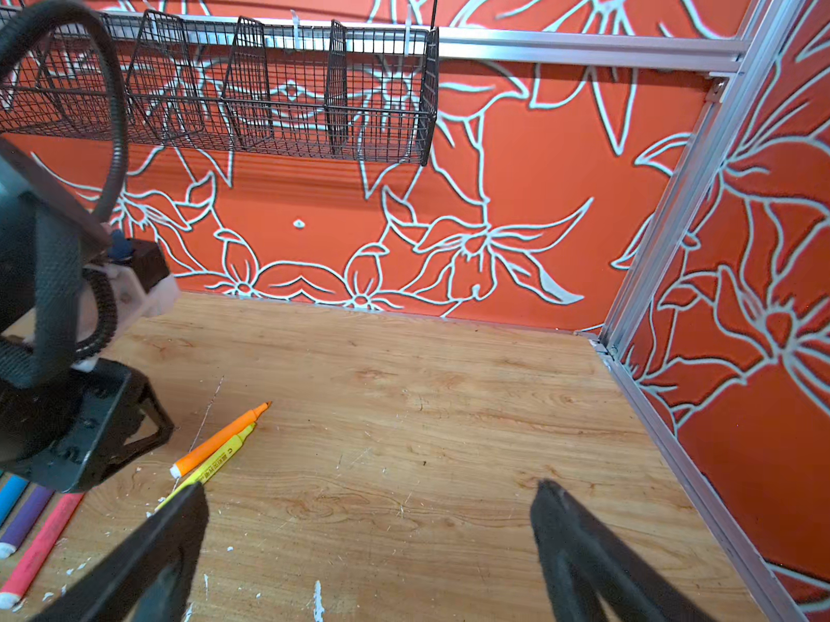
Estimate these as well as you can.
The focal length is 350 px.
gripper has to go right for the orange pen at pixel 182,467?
No
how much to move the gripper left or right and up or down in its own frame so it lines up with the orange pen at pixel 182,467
Left by 19.3 cm, down by 22.2 cm
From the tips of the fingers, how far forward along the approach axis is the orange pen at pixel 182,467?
19.2 cm
